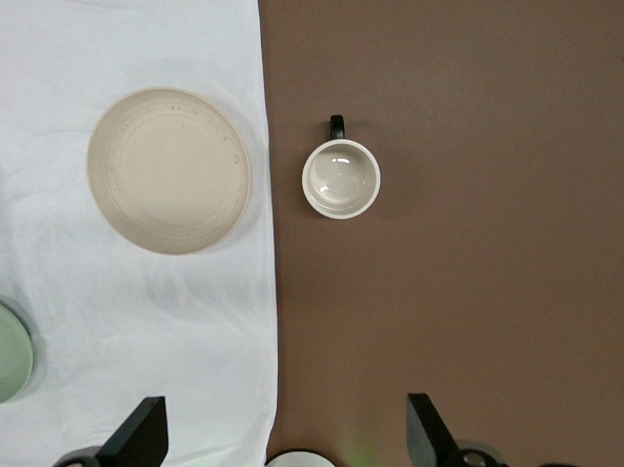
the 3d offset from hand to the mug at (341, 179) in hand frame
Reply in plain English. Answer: 5.3 cm to the right, 11.7 cm up and 42.5 cm forward.
